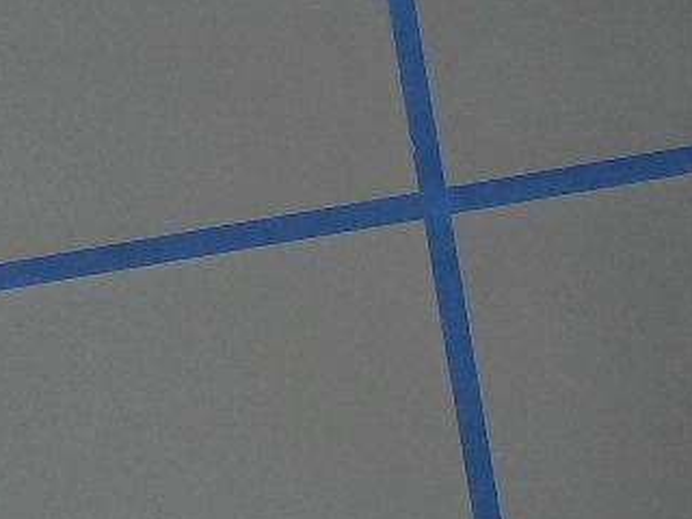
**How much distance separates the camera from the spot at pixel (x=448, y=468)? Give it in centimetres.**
Maybe 36.4 centimetres.

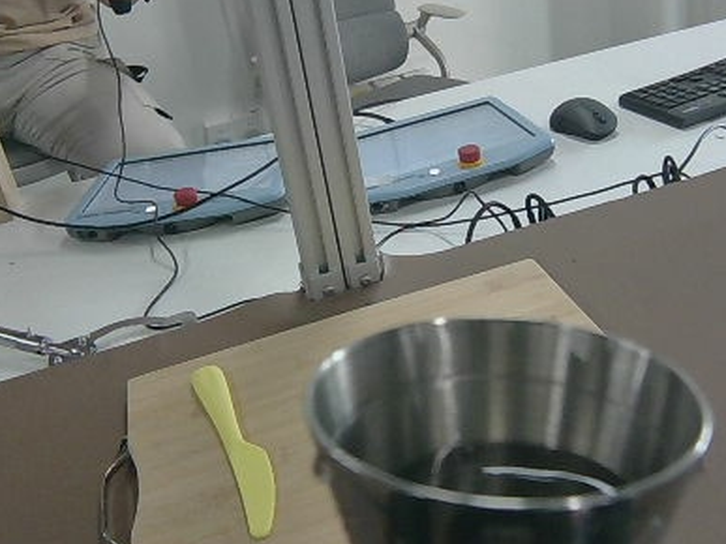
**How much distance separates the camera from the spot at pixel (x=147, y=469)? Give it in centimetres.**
Maybe 57.3 centimetres.

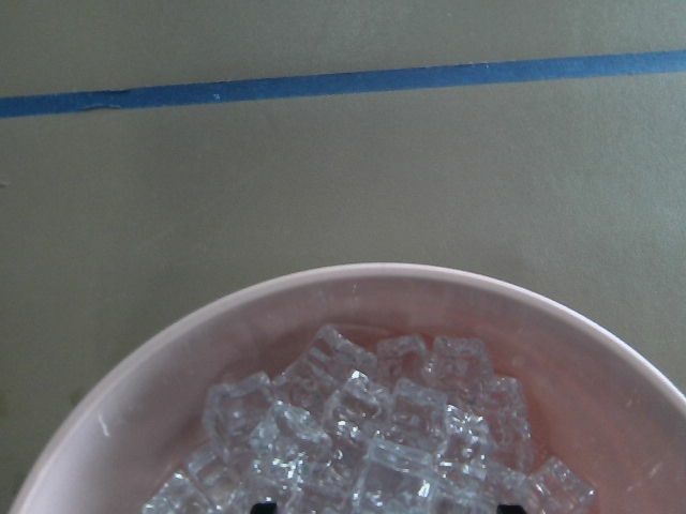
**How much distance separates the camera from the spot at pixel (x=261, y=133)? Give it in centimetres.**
Maybe 23.4 centimetres.

